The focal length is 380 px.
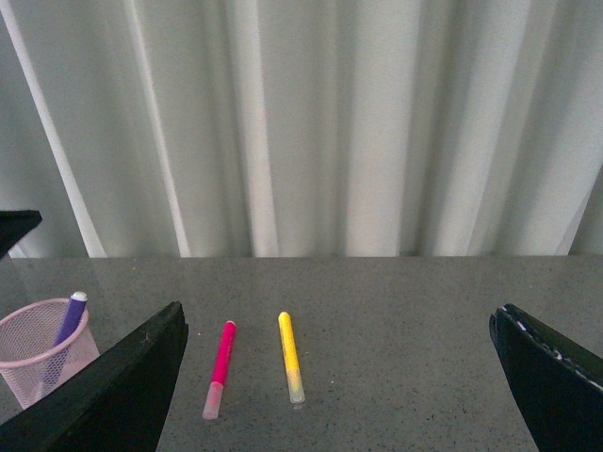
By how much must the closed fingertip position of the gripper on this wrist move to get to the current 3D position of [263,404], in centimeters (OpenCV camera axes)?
(-4.9, 16.2, 29.6)

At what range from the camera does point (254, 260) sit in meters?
0.644

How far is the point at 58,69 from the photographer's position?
499mm

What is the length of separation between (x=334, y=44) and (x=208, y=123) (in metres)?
0.215

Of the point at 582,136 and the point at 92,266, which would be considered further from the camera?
the point at 92,266

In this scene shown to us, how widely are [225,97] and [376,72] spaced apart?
0.730ft

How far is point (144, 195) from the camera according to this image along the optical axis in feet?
2.161

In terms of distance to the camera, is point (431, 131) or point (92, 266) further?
point (92, 266)

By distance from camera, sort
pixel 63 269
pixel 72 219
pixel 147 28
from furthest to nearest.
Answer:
pixel 72 219, pixel 63 269, pixel 147 28

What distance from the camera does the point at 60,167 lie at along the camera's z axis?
1.830 ft

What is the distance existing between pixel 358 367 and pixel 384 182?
0.284 metres

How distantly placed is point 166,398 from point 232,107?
20.82 inches

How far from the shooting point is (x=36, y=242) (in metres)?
0.662

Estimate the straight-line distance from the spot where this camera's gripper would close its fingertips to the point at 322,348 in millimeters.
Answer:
383

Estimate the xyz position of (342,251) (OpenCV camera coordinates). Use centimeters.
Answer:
(7.4, 3.9, 69.0)

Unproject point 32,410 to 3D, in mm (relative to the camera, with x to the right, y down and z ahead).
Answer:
(-46, 31, 64)

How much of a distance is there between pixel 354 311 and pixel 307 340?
0.086m

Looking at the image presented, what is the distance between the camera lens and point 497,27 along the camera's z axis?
0.471m

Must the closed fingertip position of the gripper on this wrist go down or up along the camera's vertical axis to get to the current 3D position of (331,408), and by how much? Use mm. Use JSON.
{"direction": "down", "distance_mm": 164}

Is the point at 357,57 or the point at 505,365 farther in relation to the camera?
the point at 357,57

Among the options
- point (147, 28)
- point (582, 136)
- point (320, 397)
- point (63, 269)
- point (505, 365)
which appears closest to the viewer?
point (505, 365)

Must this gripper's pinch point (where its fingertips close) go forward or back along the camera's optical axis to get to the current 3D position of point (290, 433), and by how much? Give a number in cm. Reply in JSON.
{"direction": "forward", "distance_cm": 26.6}

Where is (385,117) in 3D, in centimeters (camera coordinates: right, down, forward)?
(11.9, -16.1, 53.1)

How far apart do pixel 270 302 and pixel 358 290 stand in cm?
13.2

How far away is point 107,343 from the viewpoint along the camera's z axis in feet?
1.578

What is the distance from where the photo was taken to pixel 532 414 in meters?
0.084

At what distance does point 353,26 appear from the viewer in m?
0.488
